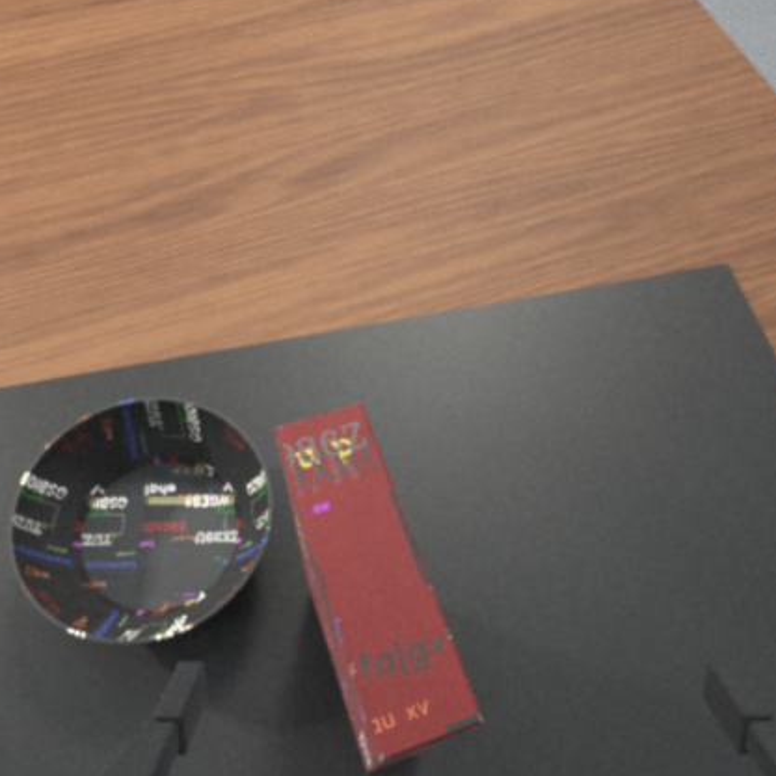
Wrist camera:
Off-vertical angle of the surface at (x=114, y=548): 90 deg
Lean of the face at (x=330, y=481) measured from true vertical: 90 deg
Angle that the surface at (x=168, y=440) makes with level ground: 56 deg
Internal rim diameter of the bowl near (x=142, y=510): 5 inches
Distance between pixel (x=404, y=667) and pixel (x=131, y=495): 10 inches
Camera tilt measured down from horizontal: 61 deg
